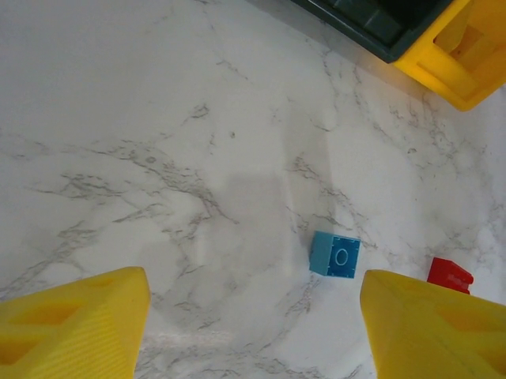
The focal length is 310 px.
Q1. As the wrist camera sees it, which direction, left or right, takes the gripper away from contact with the red lego near 449,275?
A1. Left

Q2. Cutting a strip off one side of this photo to lose the blue lego near 335,255 but keep the red lego near 449,275, which side should I cut, left or right?
A2. Left

Q3. Suppose the image is cut down the middle and the two halves trade places. Would the blue lego near 335,255 then sit in the right-hand half?
A3. No

